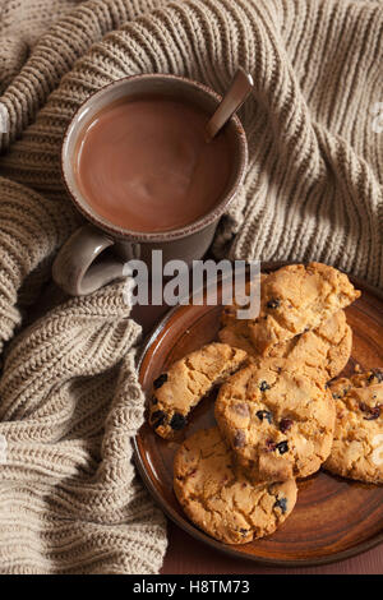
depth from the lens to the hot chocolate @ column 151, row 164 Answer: 54.9 cm.
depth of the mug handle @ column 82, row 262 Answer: 53.2 cm.
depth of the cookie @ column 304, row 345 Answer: 57.1 cm.
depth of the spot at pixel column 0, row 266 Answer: 57.1 cm.
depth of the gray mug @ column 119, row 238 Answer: 53.2 cm.
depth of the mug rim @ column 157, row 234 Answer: 53.1 cm.
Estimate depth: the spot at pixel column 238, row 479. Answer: 54.9 cm.
